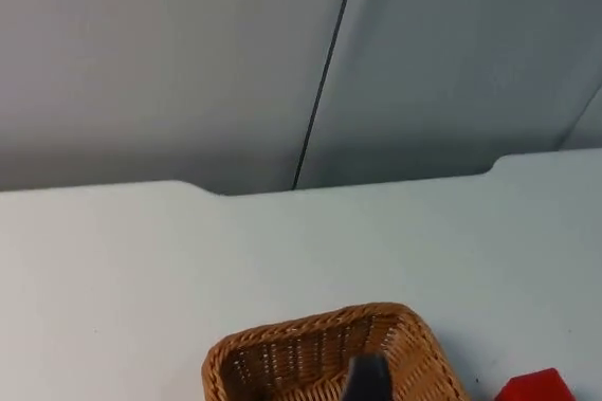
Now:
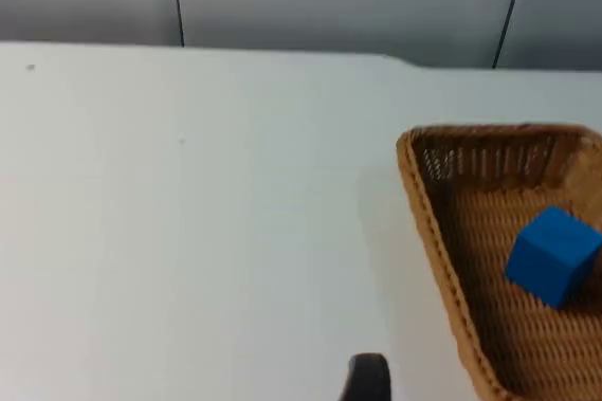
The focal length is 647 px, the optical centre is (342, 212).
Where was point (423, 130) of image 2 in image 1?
[233, 343]
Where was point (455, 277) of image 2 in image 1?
out of view
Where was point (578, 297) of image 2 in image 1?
out of view
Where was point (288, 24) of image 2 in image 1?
[49, 151]
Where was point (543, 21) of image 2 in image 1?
[342, 133]
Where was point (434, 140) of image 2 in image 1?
[246, 349]
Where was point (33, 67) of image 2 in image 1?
out of view
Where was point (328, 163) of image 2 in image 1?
[117, 370]
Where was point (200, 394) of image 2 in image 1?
out of view
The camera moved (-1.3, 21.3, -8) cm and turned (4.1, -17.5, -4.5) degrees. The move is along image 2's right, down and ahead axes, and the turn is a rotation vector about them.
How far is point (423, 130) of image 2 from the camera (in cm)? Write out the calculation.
In image 1: (233, 343)
Lens distortion: small
Corrected for the turn = (233, 343) rotated by (-4.1, 17.5, 4.5) degrees = (420, 390)
Parallax in y = 390 - 130 = 260 px
Pixels from centre = 390 - 212 = 178 px
Depth = (focal length * move down - pixels from centre * move ahead) / parallax = (647 * 21.3 - 178 * (-8)) / 260 = (13781.1 - (-1424)) / 260 = 15205.1 / 260 = 58.5 cm
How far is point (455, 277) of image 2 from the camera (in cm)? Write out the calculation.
In image 1: out of view, so can't triangulate
Depth: about 45.9 cm
